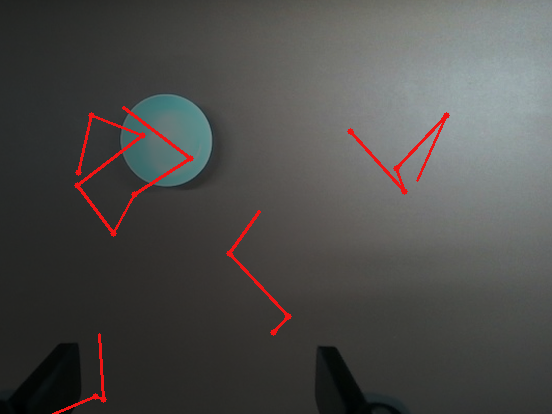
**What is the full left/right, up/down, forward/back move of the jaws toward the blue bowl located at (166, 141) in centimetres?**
7.3 cm to the left, then 10.6 cm up, then 41.6 cm forward

